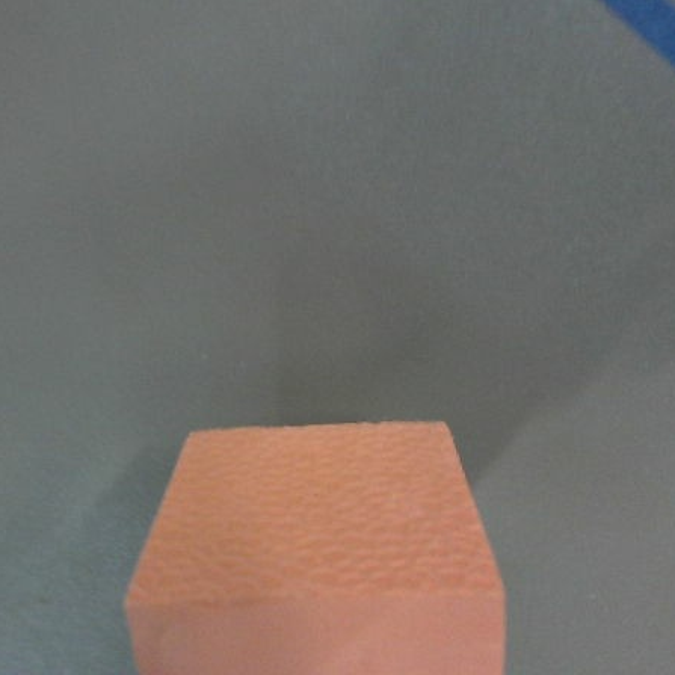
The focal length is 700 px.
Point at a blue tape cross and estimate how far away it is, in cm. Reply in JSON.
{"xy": [654, 17], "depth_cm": 18.5}
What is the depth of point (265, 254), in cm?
20.7
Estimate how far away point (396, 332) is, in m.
0.207
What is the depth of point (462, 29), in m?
0.191
